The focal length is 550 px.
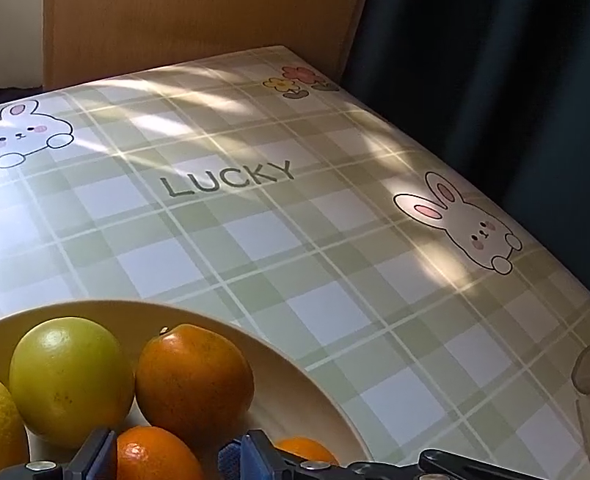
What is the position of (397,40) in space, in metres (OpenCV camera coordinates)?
(0.108, -0.198, 0.518)

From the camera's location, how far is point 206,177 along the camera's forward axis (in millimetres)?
331

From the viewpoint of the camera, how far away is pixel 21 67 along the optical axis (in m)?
1.081

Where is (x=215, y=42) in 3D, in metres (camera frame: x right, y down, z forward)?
(-0.072, -0.198, 0.521)

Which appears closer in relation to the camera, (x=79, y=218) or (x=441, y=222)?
(x=79, y=218)

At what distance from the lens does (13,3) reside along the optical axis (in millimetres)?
985

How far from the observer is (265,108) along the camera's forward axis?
0.417m

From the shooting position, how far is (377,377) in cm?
25.4

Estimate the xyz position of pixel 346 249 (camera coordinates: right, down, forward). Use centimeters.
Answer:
(2.9, 0.5, 31.6)

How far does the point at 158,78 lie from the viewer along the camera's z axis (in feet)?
1.395

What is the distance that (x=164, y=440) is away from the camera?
0.163 meters

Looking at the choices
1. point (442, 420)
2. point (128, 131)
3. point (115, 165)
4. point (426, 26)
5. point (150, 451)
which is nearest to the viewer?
point (150, 451)

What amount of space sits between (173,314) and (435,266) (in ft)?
0.578

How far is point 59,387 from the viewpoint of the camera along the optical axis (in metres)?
0.161

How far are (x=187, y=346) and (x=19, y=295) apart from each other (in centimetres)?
10.2

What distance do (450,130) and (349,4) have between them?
0.157 meters

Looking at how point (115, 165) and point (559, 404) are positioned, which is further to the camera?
point (115, 165)

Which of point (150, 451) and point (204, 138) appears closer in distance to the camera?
point (150, 451)

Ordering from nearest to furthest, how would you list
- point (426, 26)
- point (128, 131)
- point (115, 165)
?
1. point (115, 165)
2. point (128, 131)
3. point (426, 26)

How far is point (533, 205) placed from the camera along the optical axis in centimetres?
42.3

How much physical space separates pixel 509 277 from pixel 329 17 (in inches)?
12.58

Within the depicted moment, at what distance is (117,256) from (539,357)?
9.62 inches

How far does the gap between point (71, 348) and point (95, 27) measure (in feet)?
1.357
